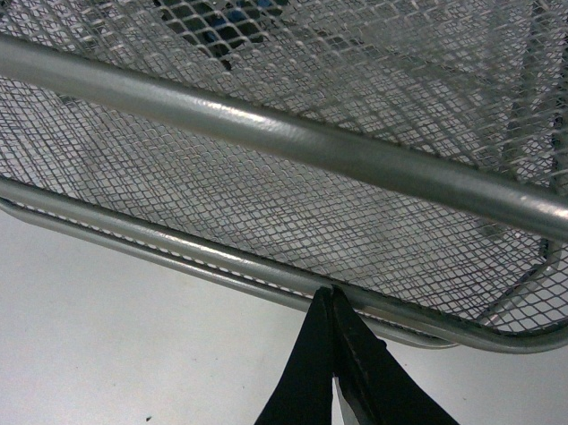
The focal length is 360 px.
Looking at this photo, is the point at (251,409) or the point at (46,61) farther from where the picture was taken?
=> the point at (251,409)
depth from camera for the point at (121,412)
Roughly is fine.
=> 18 centimetres
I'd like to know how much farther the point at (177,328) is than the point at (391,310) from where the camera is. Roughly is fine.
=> 10 centimetres
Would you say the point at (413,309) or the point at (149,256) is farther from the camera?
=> the point at (149,256)
